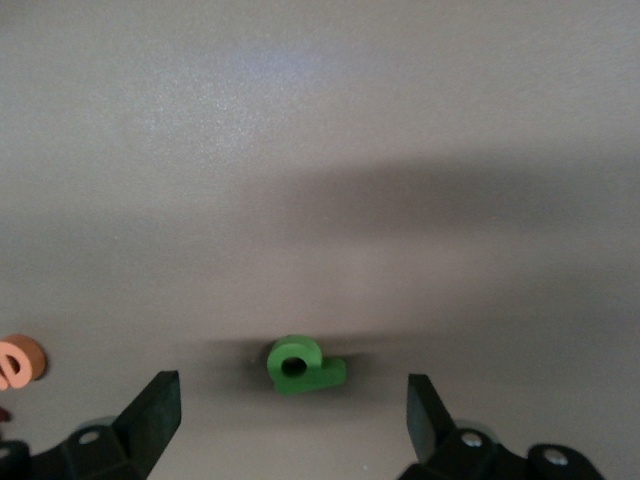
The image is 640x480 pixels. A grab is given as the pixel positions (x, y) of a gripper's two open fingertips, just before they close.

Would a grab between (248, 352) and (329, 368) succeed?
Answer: No

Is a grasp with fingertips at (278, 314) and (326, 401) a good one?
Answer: Yes

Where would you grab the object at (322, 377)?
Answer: [[293, 310], [321, 400]]

